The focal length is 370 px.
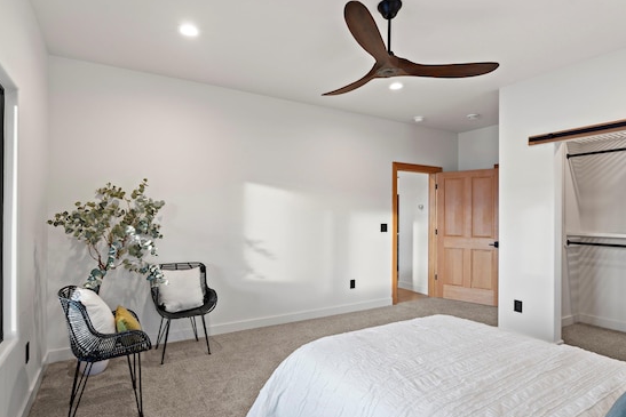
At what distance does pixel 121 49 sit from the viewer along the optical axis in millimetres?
3035

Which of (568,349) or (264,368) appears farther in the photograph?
(264,368)

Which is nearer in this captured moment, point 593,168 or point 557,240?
point 557,240

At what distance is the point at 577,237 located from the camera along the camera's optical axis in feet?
14.2

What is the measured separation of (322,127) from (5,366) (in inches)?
151

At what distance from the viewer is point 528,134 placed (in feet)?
12.4

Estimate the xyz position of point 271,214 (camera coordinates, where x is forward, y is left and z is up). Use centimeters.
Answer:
(427, 49, -7)

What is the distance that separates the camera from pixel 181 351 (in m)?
3.34

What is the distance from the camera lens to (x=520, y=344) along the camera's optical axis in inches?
80.8

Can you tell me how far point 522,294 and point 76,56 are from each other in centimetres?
478

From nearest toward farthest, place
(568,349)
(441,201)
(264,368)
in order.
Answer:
1. (568,349)
2. (264,368)
3. (441,201)

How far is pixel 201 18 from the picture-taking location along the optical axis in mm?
2587

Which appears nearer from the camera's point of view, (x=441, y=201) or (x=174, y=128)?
(x=174, y=128)

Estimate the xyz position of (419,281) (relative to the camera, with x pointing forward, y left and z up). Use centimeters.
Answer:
(626, -178, -123)

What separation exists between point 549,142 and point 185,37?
11.0 ft

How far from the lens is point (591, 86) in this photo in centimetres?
334

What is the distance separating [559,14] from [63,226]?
13.5 feet

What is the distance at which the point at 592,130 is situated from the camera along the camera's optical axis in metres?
3.29

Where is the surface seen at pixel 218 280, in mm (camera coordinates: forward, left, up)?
(3869, 1018, -770)

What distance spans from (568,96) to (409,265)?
12.1 ft

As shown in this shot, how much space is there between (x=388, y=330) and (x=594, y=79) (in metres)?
2.93

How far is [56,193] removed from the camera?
311 cm

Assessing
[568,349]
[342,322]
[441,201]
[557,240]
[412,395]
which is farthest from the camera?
[441,201]
